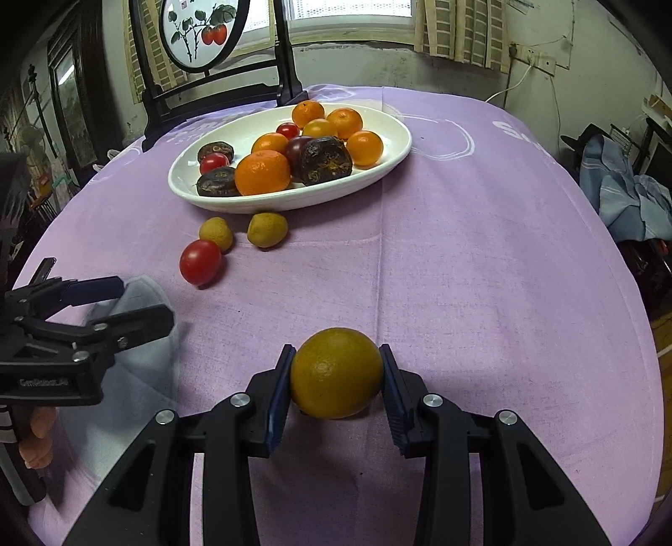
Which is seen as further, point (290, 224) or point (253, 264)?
point (290, 224)

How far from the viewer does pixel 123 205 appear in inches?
9.79

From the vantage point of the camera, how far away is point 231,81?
81.0 centimetres

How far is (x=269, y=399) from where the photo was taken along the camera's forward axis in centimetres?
8.0

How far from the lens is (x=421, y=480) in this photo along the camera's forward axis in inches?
3.43

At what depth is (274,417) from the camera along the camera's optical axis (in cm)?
7.5

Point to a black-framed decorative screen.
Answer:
(201,33)

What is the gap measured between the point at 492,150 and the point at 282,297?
0.297 m

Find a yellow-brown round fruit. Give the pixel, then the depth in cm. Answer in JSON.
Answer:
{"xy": [336, 373], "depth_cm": 9.1}

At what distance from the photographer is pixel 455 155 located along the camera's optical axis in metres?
0.235

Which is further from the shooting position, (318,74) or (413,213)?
(318,74)

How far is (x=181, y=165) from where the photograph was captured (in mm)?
224

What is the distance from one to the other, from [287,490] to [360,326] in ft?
0.303

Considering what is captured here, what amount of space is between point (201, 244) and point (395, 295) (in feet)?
0.415

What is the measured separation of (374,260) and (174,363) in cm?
14.0

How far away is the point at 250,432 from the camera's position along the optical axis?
6.6cm

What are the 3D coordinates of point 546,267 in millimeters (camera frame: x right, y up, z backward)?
(154, 14, -145)

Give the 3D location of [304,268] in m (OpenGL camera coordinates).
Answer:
(-0.021, 0.011, -0.164)

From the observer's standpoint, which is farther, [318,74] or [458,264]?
[318,74]
